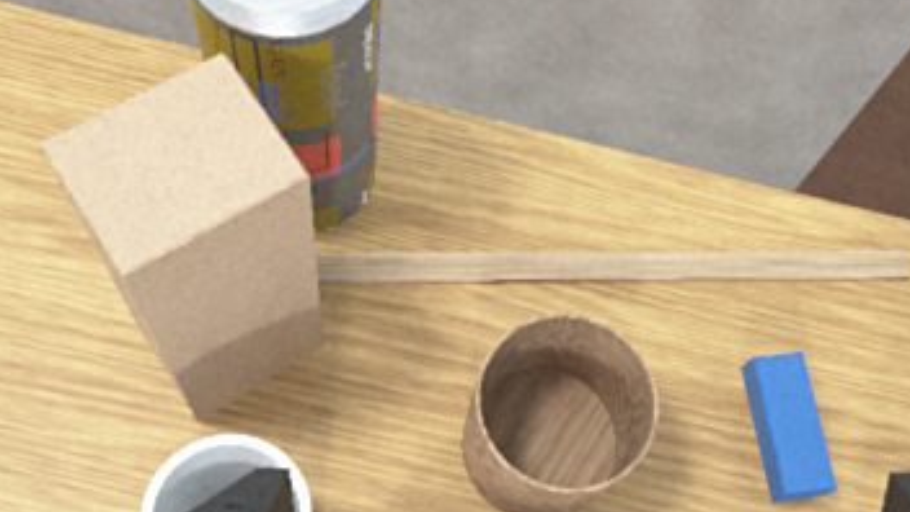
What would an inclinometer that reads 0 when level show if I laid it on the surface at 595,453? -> 0°
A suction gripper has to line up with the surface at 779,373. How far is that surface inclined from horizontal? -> 0°
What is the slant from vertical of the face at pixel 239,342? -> 0°
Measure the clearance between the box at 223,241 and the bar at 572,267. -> 0.6 cm
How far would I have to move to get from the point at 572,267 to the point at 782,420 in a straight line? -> 9.3 cm
